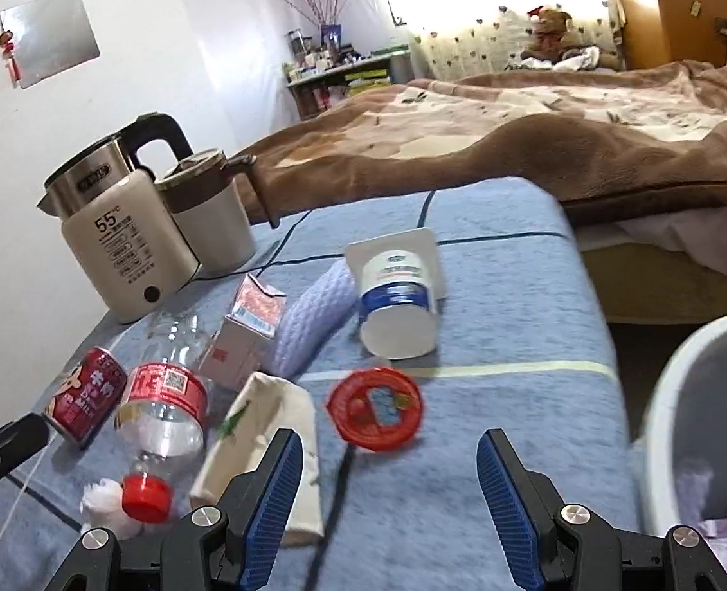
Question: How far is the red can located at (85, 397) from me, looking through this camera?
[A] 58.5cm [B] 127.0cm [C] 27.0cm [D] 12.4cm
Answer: [C] 27.0cm

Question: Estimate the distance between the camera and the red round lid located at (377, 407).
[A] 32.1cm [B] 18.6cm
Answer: [B] 18.6cm

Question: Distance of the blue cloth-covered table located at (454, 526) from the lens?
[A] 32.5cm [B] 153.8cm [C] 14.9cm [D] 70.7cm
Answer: [C] 14.9cm

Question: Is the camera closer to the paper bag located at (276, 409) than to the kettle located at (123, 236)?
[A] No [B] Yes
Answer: [B] Yes

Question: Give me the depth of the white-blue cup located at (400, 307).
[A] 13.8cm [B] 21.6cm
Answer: [B] 21.6cm

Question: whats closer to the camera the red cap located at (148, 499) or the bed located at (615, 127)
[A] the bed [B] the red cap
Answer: [B] the red cap

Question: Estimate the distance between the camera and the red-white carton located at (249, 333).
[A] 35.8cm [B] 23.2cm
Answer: [B] 23.2cm

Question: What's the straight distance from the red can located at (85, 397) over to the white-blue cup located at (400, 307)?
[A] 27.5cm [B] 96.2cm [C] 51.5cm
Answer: [A] 27.5cm

